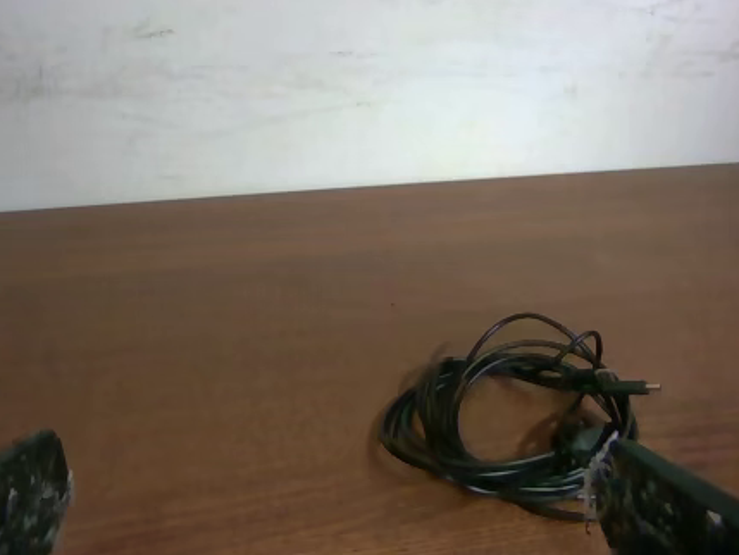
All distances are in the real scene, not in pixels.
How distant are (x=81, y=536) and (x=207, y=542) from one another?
61mm

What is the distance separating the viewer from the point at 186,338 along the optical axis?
0.394m

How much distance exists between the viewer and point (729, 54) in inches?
26.14

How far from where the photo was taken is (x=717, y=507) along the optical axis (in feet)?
0.239

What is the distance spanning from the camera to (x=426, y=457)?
11.99 inches

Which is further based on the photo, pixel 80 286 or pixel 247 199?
pixel 247 199

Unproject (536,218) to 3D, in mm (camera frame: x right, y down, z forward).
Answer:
(172, -62, 584)

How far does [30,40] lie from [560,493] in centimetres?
56.8

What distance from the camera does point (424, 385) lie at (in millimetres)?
346

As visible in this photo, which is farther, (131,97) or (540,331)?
(131,97)

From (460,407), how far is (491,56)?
1.362 ft

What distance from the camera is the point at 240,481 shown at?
0.968 ft

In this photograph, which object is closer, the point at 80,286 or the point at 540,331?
the point at 540,331

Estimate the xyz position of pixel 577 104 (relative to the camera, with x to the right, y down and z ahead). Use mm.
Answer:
(241, -201, 654)

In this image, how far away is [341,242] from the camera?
52.7cm

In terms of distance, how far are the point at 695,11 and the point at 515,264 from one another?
0.389m

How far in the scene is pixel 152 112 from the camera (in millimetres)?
554

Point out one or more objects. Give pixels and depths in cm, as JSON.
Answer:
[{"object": "white wall", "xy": [310, 59], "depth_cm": 56.3}]
